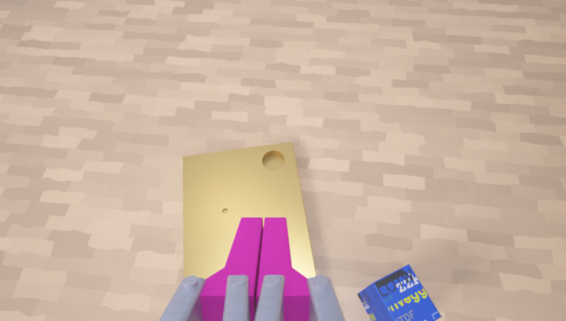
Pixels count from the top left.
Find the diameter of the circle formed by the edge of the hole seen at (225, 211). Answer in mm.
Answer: 6
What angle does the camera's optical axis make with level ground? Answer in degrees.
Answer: 63
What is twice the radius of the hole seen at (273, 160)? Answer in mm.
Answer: 24
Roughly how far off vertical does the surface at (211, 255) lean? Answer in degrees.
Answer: 90
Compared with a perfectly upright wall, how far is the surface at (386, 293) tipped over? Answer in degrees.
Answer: 90
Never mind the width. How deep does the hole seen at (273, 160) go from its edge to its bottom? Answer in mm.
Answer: 10
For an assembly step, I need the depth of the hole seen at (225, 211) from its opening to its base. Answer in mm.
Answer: 3
